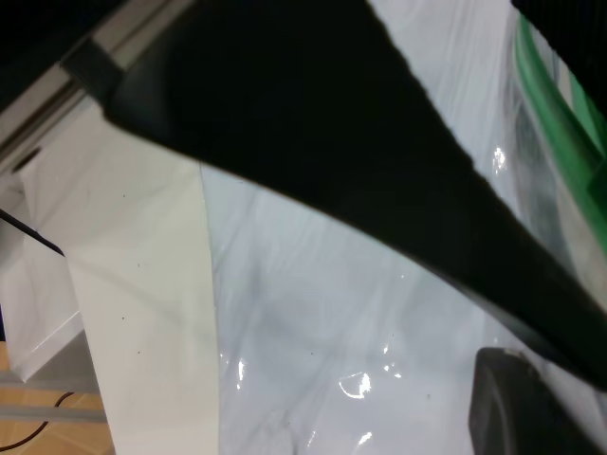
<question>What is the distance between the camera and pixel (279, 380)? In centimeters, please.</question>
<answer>about 26.1 centimeters</answer>
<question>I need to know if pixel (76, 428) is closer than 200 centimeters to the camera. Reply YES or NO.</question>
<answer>YES</answer>
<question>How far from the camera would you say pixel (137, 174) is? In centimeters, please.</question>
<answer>about 37.9 centimeters</answer>
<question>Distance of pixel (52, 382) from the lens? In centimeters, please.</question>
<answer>about 95.1 centimeters</answer>
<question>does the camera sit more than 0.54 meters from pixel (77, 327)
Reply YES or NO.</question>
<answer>YES</answer>
